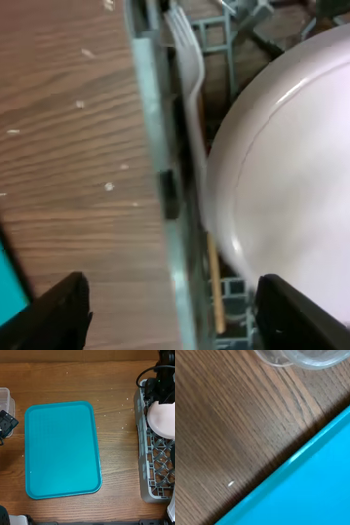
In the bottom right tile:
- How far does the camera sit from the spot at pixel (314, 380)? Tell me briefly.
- 25.6 cm, roughly.
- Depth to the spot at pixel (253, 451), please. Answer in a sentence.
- The spot at pixel (253, 451) sits about 26.0 cm away.
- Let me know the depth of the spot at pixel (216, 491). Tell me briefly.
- Roughly 26.2 cm.
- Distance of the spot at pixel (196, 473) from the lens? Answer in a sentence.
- The spot at pixel (196, 473) sits about 25.7 cm away.
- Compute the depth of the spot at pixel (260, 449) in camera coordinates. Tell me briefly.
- Estimated at 26.0 cm.
